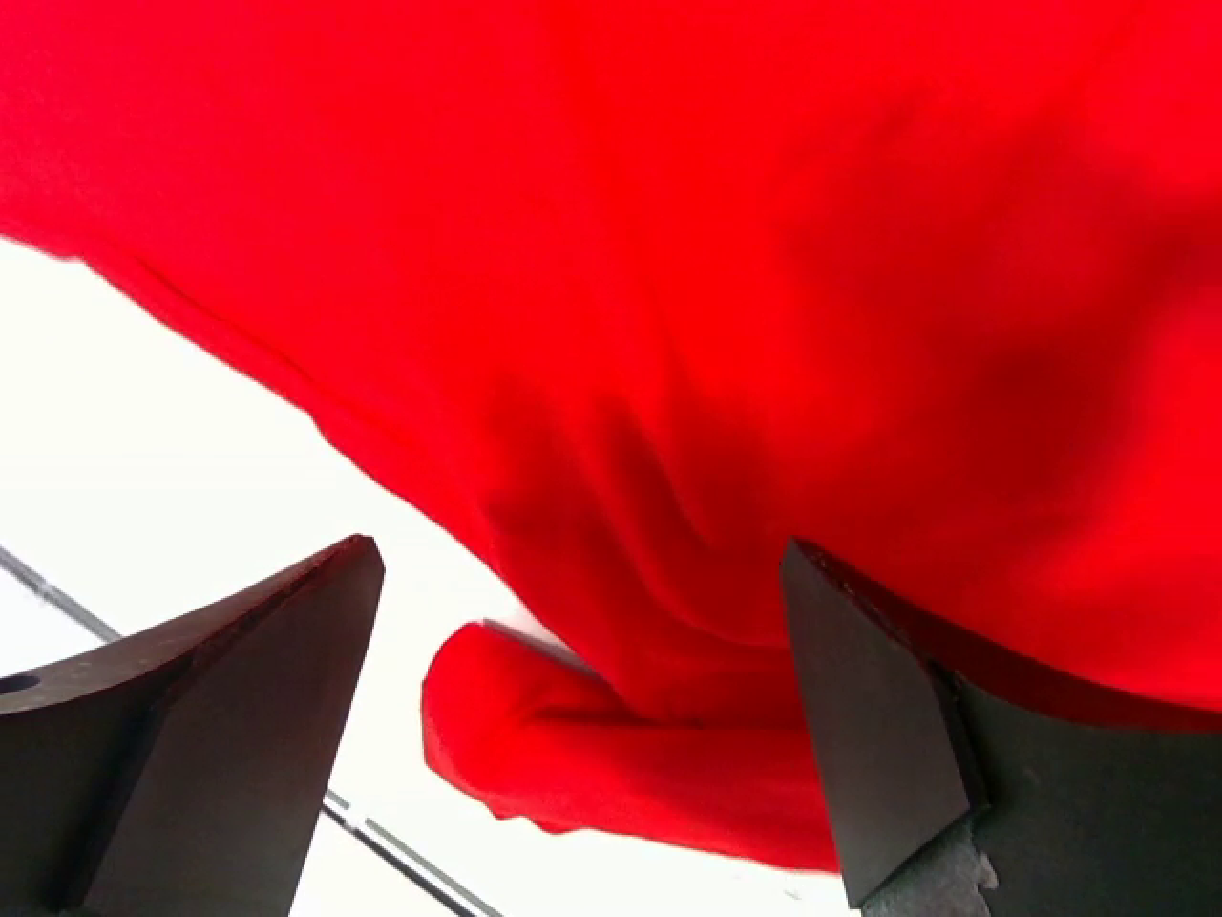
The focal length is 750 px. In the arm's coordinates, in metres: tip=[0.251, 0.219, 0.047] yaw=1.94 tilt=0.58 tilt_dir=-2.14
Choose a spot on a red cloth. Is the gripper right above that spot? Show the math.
Red cloth: pixel (659, 291)
Where the gripper would land: (632, 490)
Gap right in the image ≈ 0.005 m
Gap up in the image ≈ 0.047 m
Image right, in the arm's axes = (cos(yaw), sin(yaw)) = (cos(1.94), sin(1.94)) = (-0.361, 0.933)
Image up, in the arm's axes = (-sin(yaw), cos(yaw)) = (-0.933, -0.361)
Move = gap right * image right + gap up * image up = 0.005 * (-0.361, 0.933) + 0.047 * (-0.933, -0.361) = (-0.046, -0.012) m
Goal = tip + move = (0.251, 0.219) + (-0.046, -0.012) = (0.205, 0.207) m
Distance to move = sqrt((-0.046)^2 + (-0.012)^2) = 0.048 m
Lined up (within 0.02 m)? 0.048 >= 0.02, so no
